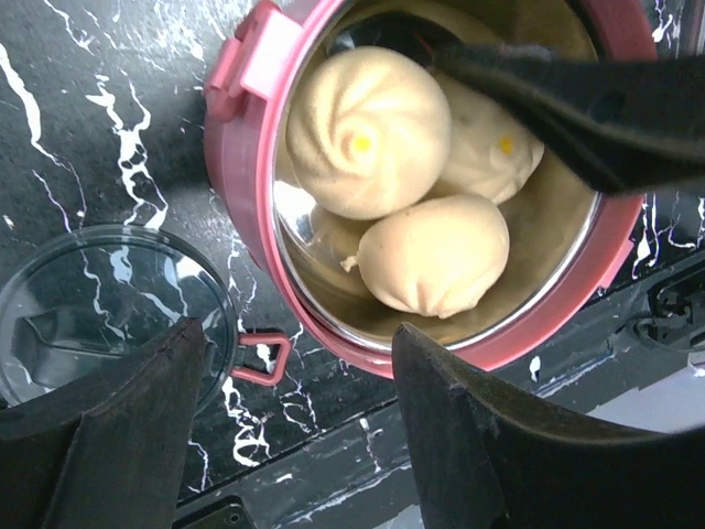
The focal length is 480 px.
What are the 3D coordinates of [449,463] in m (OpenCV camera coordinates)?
(0.019, 0.039, 0.094)

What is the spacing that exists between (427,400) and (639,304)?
0.438 m

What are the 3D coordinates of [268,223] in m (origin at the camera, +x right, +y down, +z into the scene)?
(-0.023, -0.011, 0.130)

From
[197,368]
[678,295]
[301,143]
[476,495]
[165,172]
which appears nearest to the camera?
[476,495]

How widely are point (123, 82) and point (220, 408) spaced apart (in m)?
0.220

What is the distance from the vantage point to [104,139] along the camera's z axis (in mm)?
249

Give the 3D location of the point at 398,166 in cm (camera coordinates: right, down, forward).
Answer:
(1.4, -3.2, 15.8)

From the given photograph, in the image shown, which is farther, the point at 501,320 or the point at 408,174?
the point at 501,320

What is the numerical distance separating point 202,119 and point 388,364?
0.593ft

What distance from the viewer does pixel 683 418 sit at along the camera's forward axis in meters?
0.561

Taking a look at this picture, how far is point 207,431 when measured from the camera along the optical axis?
332 millimetres

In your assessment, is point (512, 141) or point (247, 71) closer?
point (247, 71)

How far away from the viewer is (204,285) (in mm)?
294

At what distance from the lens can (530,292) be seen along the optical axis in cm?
20.1

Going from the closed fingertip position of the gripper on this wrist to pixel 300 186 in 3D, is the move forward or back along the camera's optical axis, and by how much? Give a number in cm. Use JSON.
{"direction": "forward", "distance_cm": 2.2}

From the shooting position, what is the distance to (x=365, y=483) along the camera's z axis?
0.410m

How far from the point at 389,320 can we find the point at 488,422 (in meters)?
0.109

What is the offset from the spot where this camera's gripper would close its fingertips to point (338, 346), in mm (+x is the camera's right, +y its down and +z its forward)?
(13, 8, 8)

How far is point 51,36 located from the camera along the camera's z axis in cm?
22.5

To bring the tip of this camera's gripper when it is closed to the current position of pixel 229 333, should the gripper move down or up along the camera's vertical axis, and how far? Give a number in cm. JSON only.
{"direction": "down", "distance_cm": 2.6}

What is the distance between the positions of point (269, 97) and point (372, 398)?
30.3 centimetres

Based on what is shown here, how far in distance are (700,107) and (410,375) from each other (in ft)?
0.276

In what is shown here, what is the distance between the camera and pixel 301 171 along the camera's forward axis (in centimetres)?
16.4

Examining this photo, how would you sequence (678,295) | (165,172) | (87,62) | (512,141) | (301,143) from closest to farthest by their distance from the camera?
(301,143) → (512,141) → (87,62) → (165,172) → (678,295)

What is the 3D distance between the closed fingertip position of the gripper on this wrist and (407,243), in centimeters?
5.1

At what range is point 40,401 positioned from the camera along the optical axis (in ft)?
0.250

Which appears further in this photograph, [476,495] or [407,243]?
[407,243]
